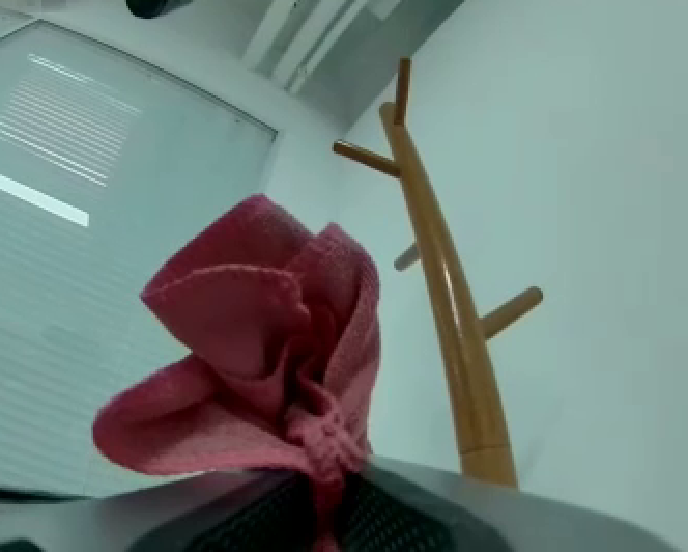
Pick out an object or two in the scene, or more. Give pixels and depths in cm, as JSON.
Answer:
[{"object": "pole", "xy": [448, 310], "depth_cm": 21.6}, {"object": "cloth", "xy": [262, 337], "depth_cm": 10.1}]

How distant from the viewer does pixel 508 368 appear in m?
0.386

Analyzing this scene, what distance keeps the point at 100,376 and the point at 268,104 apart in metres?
1.129

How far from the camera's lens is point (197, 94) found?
3.207 feet

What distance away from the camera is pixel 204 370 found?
0.098 m

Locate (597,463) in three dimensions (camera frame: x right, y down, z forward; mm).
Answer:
(271, 190, 246)

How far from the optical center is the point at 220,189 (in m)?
0.849

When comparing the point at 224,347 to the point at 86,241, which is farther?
the point at 86,241

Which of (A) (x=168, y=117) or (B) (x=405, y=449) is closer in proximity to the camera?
(B) (x=405, y=449)

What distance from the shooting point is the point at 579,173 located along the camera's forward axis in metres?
0.394

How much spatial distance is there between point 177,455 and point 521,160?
2.013 ft

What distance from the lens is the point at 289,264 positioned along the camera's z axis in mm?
108

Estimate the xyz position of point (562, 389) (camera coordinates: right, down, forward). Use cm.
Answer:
(26.1, 12.9, 31.7)

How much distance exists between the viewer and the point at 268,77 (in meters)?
1.263

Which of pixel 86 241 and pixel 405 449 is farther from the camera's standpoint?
pixel 86 241

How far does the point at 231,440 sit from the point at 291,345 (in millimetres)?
38

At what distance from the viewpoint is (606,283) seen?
32.0 cm

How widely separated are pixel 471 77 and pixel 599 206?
555 millimetres
